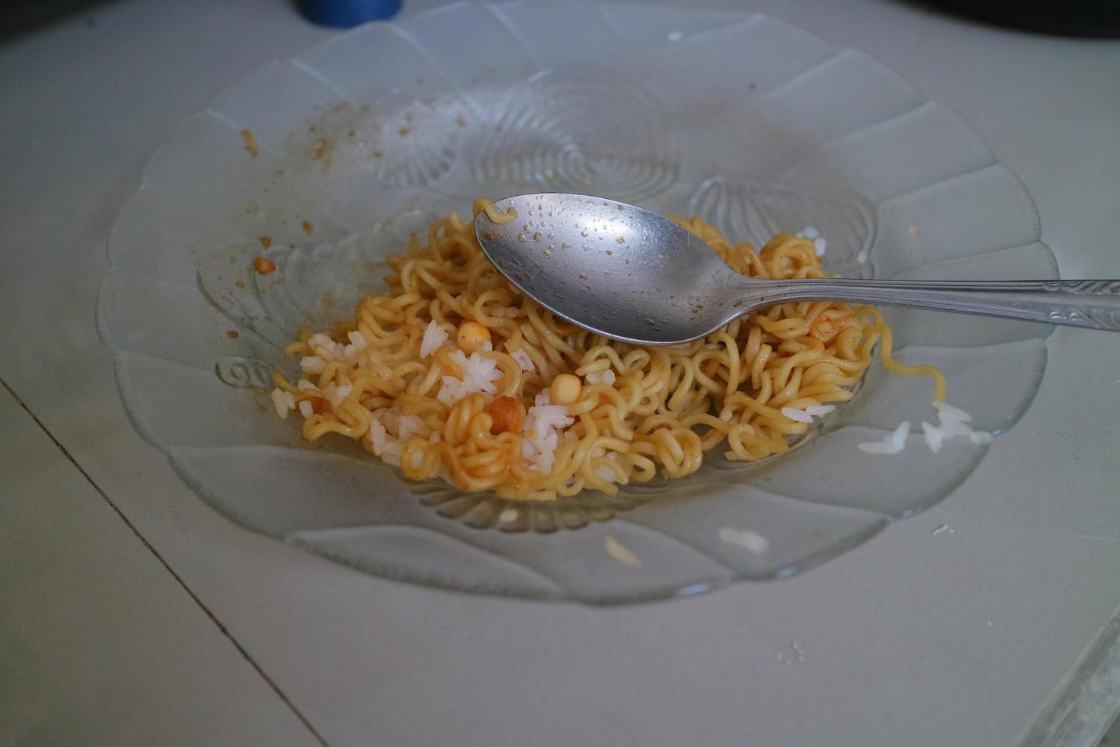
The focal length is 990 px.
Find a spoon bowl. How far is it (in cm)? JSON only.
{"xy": [612, 267], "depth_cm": 22.8}
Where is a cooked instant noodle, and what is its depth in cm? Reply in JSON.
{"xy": [569, 379], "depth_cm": 21.6}
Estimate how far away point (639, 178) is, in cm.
28.8
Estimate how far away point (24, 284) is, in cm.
25.6
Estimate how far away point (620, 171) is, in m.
0.290
